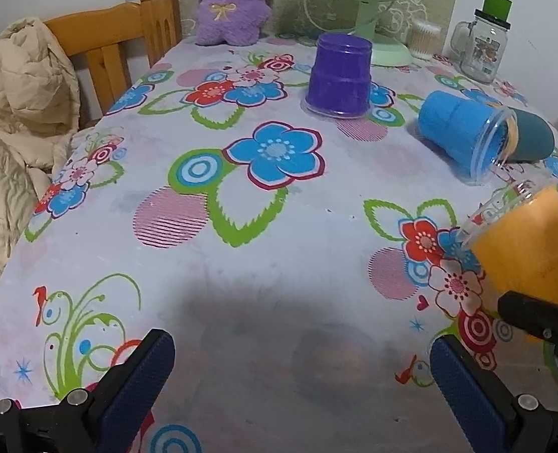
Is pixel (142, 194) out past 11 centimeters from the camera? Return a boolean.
true
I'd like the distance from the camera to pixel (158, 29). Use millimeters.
about 500 millimeters
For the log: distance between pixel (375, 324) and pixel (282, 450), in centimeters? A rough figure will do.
about 8 centimeters
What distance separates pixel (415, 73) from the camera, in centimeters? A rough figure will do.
about 43 centimeters
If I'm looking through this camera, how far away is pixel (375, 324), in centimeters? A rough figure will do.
about 16 centimeters
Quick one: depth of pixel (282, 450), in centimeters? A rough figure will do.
about 12 centimeters
